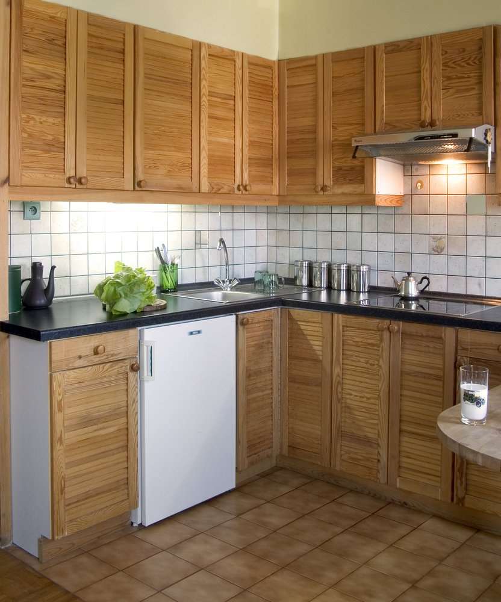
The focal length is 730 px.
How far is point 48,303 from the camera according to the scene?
3.27 m

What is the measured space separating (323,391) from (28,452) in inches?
58.2

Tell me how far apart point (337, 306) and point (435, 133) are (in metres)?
0.93

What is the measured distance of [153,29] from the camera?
3.40 metres

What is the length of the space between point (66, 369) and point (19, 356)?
247mm

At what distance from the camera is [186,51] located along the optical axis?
3.56 meters

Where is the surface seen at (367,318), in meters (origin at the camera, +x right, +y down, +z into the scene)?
(0.56, 0.08, 3.46)

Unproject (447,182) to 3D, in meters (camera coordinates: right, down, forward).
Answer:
(1.01, -0.61, 3.72)

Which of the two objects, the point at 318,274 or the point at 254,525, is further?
the point at 318,274

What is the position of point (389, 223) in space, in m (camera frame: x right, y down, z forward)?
(0.76, -0.42, 3.98)

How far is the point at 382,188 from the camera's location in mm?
3736

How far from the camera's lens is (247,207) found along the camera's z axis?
440cm

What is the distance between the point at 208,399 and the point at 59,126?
4.54 ft

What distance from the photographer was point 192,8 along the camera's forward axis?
11.8 feet

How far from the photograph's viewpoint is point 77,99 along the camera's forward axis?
10.2ft

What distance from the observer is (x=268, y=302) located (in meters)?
3.71

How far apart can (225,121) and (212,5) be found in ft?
1.91

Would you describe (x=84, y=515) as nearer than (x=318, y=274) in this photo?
Yes

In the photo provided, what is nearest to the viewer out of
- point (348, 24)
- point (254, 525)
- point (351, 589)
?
point (351, 589)

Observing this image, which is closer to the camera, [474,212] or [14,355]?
[14,355]

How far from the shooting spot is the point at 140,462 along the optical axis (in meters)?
3.13

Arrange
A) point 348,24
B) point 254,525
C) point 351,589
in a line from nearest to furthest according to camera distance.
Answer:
point 351,589 < point 254,525 < point 348,24

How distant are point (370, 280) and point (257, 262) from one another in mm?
772
